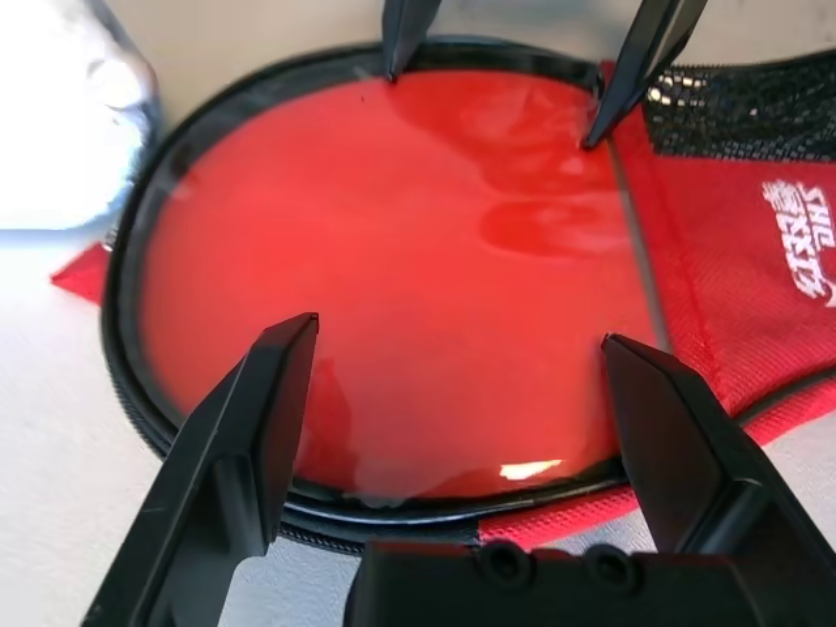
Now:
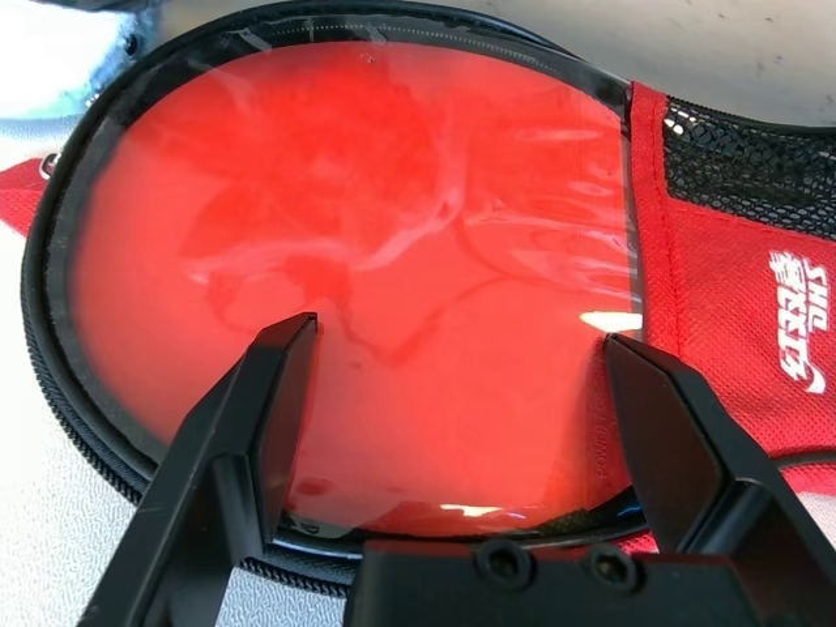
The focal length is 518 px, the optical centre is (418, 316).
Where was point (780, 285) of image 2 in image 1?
[778, 212]
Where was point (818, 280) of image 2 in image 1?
[816, 200]
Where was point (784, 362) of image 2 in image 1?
[799, 282]
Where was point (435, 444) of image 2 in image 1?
[463, 414]
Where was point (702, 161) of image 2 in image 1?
[685, 116]
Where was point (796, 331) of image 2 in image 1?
[804, 251]
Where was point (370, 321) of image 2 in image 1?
[389, 319]
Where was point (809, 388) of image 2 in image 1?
[828, 303]
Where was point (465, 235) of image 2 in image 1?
[464, 231]
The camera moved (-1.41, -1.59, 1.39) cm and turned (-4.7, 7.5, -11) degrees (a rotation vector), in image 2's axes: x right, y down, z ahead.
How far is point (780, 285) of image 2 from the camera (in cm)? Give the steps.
Match in image 1: (778, 212)
Lens distortion: small
Without the rotation = (778, 212) rotated by (4.7, -7.5, 11) degrees = (706, 238)
Shift in x = 706 - 780 = -74 px
Pixels from centre = 706 - 418 = 288 px
Depth = (focal length * move right - pixels from centre * move ahead) / shift = (518 * (-1.41) - 288 * 1.39) / (-74) = (-730.38 - 400.32) / (-74) = -1130.7 / (-74) = 15.3 cm
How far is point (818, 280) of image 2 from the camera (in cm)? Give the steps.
Match in image 1: (816, 200)
Lens distortion: small
Without the rotation = (816, 200) rotated by (4.7, -7.5, 11) degrees = (740, 234)
Shift in x = 740 - 818 = -78 px
Pixels from centre = 740 - 418 = 322 px
Depth = (focal length * move right - pixels from centre * move ahead) / shift = (518 * (-1.41) - 322 * 1.39) / (-78) = (-730.38 - 447.58) / (-78) = -1177.96 / (-78) = 15.1 cm
